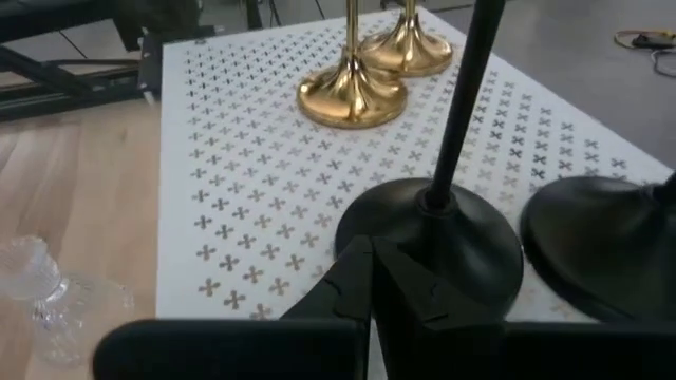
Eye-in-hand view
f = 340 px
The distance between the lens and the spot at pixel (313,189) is fifteen centimetres.
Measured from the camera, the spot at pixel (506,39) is two hundred sixty-five centimetres away.
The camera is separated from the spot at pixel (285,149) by seventeen centimetres.
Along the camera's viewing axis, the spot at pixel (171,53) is twenty-six centimetres out.
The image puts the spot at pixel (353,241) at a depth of ten centimetres.
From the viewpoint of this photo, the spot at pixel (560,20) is two hundred eighty-eight centimetres away.
